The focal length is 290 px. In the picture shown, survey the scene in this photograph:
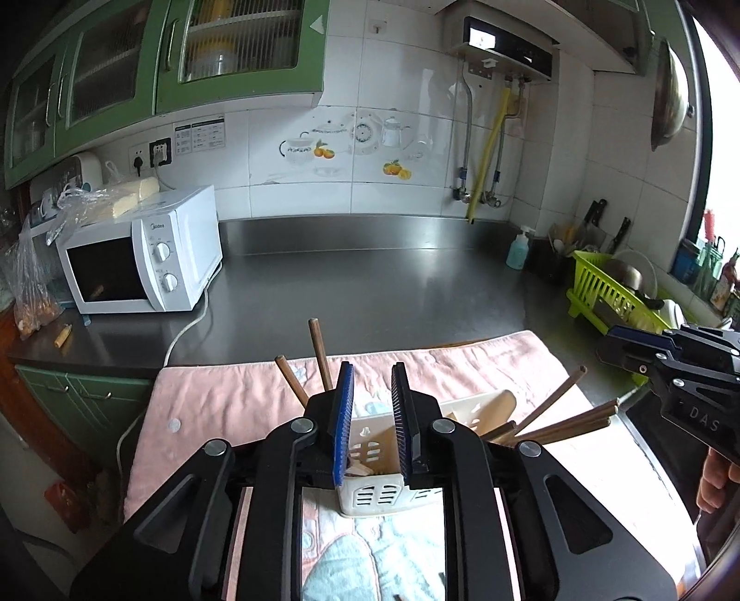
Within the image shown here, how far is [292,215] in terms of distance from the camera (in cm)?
87.4

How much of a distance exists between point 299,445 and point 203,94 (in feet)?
2.042

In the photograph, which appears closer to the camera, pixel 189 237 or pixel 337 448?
pixel 337 448

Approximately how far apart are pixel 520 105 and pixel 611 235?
23.30 inches

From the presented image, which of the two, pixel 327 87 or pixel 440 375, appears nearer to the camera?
pixel 440 375

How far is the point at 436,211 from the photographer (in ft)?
3.213

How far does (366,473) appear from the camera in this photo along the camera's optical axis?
0.195 metres

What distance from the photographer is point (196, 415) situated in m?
0.352

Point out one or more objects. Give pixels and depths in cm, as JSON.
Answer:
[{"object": "green dish rack", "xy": [606, 291], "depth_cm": 56.7}, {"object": "wooden spoon", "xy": [502, 400], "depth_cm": 27.3}, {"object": "blue soap bottle", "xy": [517, 250], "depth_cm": 92.2}, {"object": "white slotted utensil holder", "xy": [370, 492], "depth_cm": 21.6}, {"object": "pink cloth", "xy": [222, 402], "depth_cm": 38.2}, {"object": "steel counter", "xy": [370, 287], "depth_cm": 74.9}]

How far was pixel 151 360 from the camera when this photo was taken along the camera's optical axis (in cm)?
44.8

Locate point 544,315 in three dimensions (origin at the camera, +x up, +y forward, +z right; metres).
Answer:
(-0.047, 0.699, 0.481)

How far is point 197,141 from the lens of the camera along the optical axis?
0.657 meters

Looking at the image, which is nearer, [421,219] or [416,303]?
[416,303]

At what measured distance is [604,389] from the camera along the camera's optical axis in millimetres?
457

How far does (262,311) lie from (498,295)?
25.00 inches

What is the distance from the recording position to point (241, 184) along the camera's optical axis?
30.53 inches

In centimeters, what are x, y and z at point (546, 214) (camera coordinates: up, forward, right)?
(31.6, 89.2, 65.2)

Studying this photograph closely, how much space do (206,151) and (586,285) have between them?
1190 millimetres
